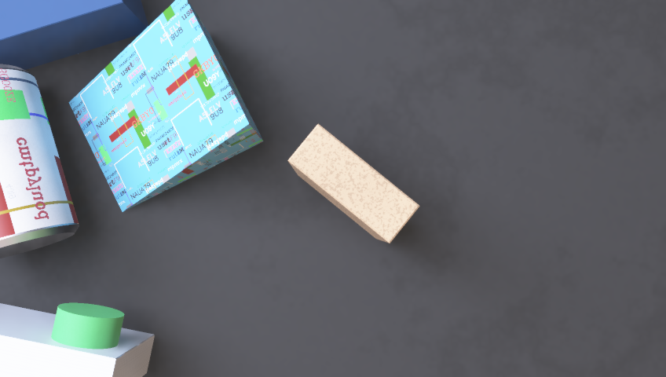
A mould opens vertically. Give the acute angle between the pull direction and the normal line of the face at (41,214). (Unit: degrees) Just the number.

53

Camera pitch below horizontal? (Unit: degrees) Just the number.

87

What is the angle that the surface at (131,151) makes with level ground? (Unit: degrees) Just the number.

35

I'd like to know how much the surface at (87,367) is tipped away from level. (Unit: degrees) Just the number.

0

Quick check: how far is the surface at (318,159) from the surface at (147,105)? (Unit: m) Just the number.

0.135

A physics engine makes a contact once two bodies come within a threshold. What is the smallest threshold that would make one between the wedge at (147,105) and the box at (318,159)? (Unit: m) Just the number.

0.034

